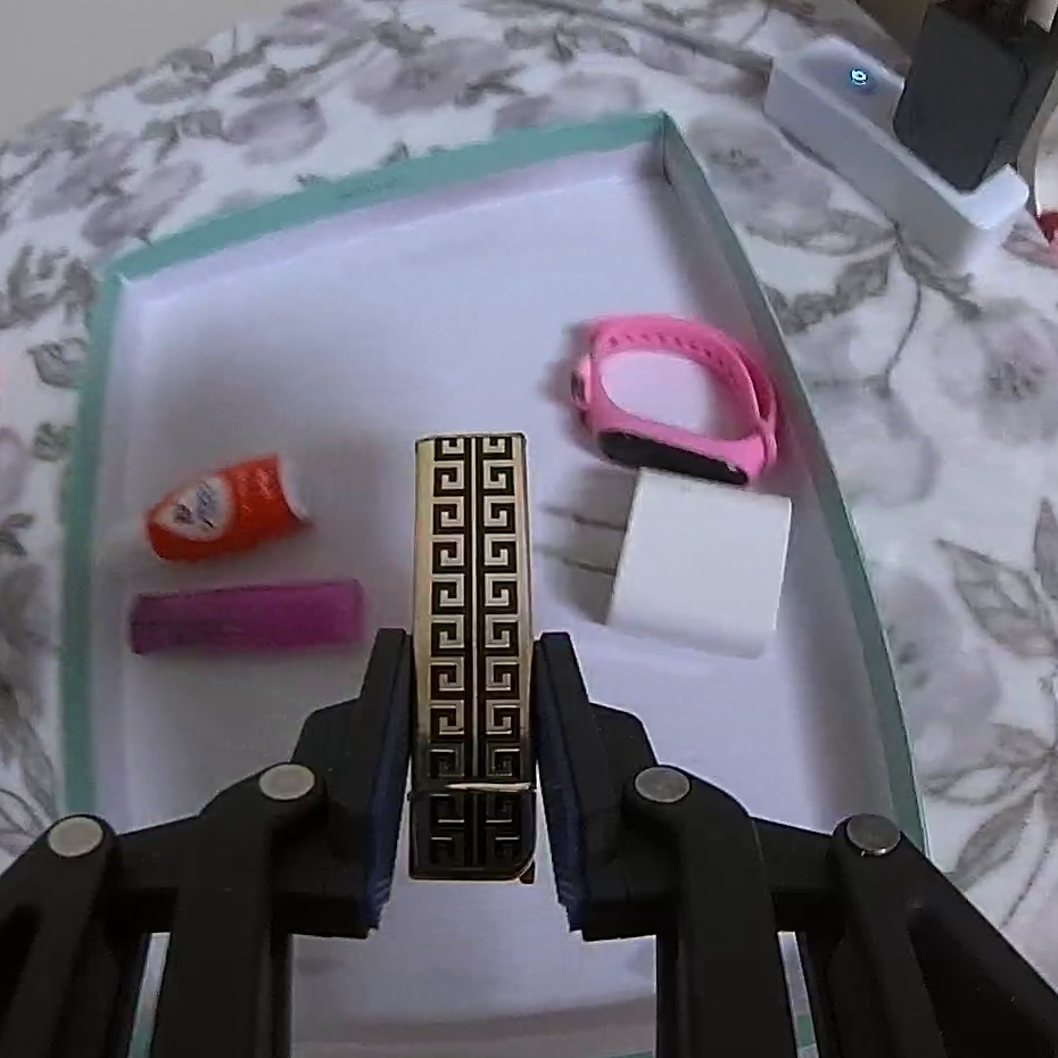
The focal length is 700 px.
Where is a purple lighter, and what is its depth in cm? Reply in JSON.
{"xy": [248, 620], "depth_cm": 19.8}
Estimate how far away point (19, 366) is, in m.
0.284
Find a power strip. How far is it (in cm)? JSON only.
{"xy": [889, 150], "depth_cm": 20.6}
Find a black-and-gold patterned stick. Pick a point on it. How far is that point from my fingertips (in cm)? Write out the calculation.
Where the fingertips would meet: pixel (469, 659), depth ~ 12.9 cm
Black-and-gold patterned stick: pixel (471, 633), depth ~ 11.4 cm
Forward = object depth - fingertip depth = 11.4 - 12.9 = -1.5 cm
Right of the fingertips ~ 0.0 cm
Down from the fingertips ~ -0.9 cm
Total distance = sqrt(forward**2 + right**2 + down**2) = sqrt((-1.5)**2 + 0.0**2 + (-0.9)**2) = 1.7 cm
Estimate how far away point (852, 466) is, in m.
0.192
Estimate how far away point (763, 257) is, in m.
0.227
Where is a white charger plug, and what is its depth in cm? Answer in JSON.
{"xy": [691, 563], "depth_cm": 16.4}
